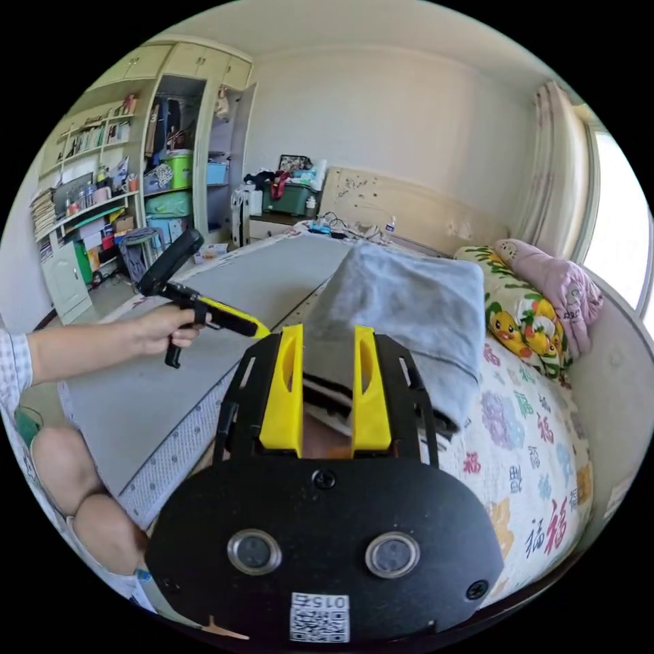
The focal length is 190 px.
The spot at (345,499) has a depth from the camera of 3.9 centimeters.
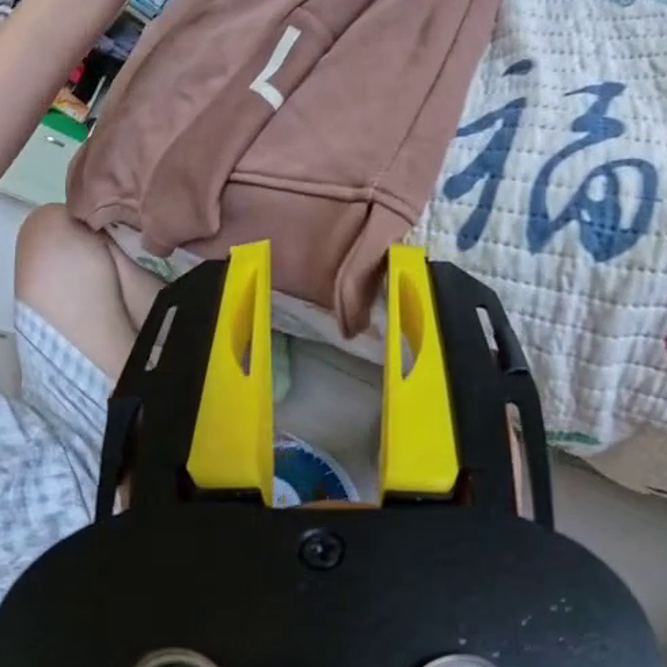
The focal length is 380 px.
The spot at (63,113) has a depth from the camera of 163.2 centimeters.
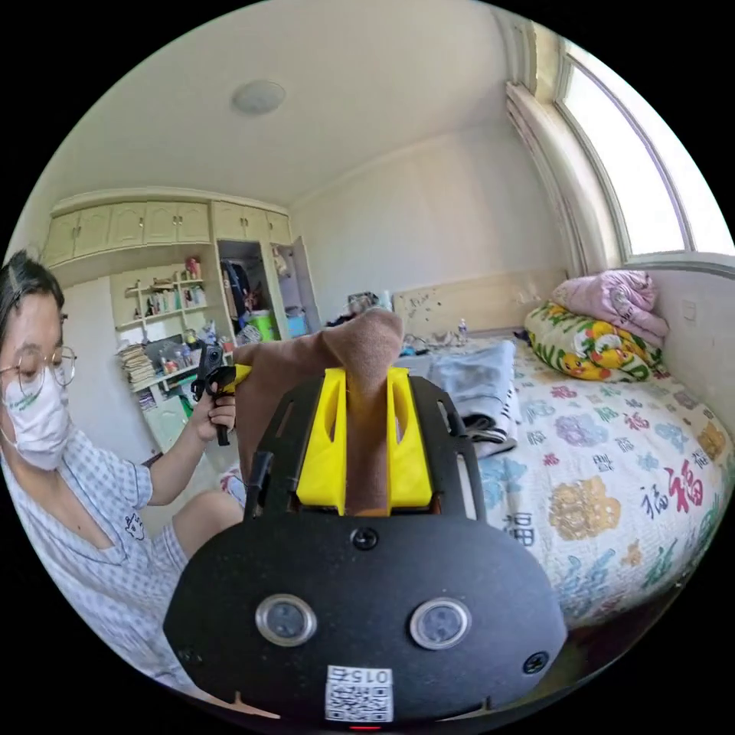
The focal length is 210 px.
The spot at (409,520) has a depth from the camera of 4.8 centimeters.
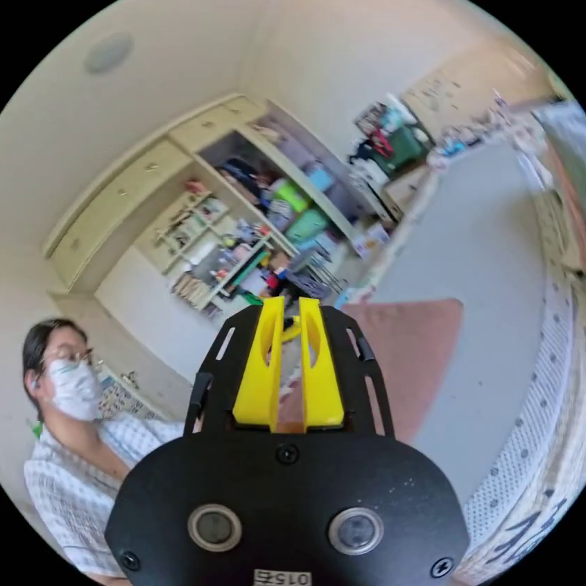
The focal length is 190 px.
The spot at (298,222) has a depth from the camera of 235.7 centimeters.
